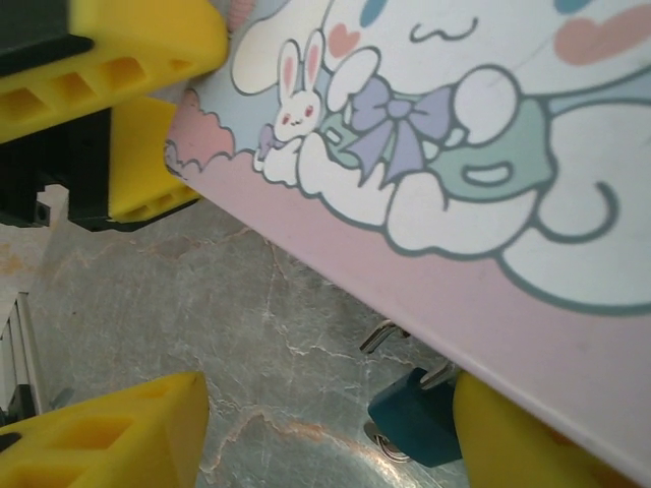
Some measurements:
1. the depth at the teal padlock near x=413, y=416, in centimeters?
11 centimeters.
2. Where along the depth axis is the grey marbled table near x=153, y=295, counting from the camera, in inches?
11 inches.
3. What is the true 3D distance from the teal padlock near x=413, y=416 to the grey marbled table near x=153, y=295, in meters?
0.22 meters.
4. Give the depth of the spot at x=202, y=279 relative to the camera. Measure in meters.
0.23 meters.
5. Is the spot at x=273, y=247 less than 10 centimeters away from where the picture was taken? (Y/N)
N.
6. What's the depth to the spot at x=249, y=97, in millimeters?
91 millimeters.
